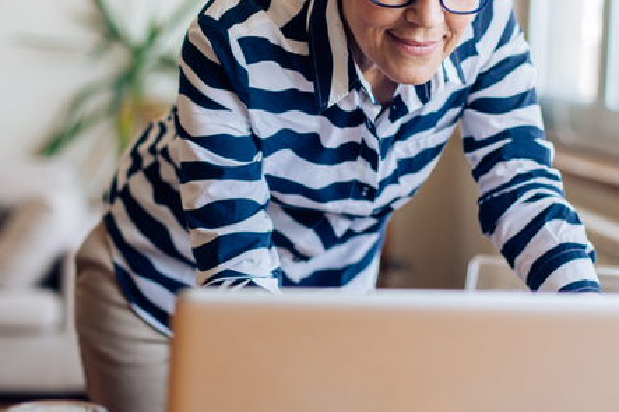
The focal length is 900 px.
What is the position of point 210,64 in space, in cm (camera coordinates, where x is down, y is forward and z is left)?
(-17, 111, 12)

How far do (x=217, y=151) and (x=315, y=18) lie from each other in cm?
22

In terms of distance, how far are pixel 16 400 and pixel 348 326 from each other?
3164mm

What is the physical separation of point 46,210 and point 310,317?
3.02 m

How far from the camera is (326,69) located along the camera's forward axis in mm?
1143

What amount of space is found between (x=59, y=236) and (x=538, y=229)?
264 centimetres

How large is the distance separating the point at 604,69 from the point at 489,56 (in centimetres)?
205

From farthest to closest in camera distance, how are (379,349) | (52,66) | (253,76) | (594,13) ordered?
(52,66) → (594,13) → (253,76) → (379,349)

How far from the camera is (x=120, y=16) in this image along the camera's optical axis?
4.26 metres

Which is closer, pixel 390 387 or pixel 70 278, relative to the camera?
pixel 390 387

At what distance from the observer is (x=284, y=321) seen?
0.59 metres

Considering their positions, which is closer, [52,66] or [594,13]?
[594,13]

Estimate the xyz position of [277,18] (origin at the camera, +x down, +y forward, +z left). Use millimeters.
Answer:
(-243, 1155, 42)

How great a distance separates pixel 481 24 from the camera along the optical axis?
1210 millimetres

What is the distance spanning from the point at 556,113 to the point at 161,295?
2.48 metres

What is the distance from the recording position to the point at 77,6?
424 cm

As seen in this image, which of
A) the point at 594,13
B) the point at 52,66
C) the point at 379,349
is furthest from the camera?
the point at 52,66

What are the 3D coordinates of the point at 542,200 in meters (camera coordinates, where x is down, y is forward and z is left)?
(-0.01, 1.15, -0.30)

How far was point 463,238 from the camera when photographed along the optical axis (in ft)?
13.5

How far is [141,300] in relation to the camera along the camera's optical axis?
1.47m

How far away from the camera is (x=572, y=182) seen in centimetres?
303

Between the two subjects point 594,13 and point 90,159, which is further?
point 90,159

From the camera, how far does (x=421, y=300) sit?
0.60m
